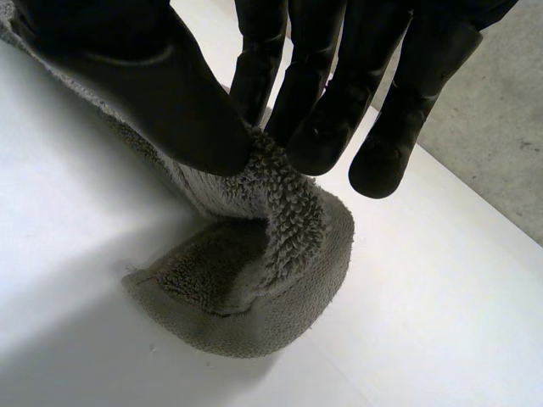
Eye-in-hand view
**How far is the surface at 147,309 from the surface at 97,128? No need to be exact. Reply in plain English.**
Straight-line distance, the surface at 147,309 to the surface at 97,128: 13 centimetres.

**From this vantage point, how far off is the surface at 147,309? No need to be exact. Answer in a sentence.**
The surface at 147,309 appears at a camera distance of 15 centimetres.

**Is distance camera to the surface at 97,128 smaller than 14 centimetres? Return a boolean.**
False

